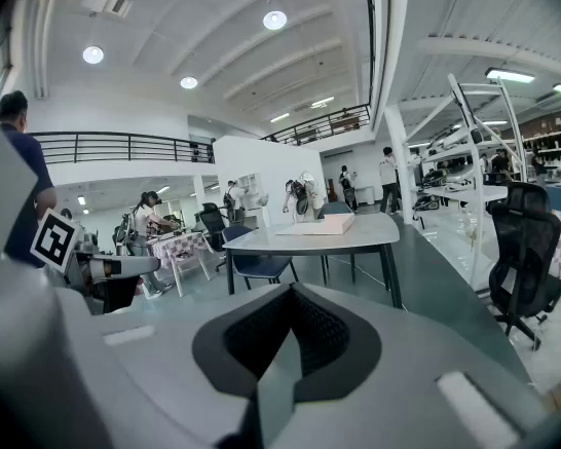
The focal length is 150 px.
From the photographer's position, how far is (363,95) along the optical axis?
4830 mm

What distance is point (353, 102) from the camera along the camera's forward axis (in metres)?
5.985

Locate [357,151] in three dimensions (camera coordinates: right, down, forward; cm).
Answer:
(282.0, -268.6, 496.3)

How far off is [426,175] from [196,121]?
799.5 cm

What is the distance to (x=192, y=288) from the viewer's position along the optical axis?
2016 mm

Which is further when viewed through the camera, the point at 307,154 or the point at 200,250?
the point at 307,154

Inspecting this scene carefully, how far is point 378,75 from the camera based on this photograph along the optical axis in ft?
4.993

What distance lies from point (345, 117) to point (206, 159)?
19.041 ft

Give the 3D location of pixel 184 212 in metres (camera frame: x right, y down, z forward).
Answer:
(-5.314, -0.600, 7.938)

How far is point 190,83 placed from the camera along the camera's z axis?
336.4 centimetres

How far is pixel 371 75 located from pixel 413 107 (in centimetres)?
145.1

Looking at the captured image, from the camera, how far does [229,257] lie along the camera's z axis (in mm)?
1116

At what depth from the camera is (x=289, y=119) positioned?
25.311 feet

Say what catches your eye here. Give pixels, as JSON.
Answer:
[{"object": "paper", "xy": [319, 225]}]

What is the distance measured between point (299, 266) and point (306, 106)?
27.357 ft

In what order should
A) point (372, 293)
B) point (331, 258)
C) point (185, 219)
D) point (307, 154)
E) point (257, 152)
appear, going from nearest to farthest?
point (372, 293), point (331, 258), point (307, 154), point (257, 152), point (185, 219)

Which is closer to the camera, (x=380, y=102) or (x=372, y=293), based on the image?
(x=372, y=293)

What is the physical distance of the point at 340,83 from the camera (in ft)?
17.708
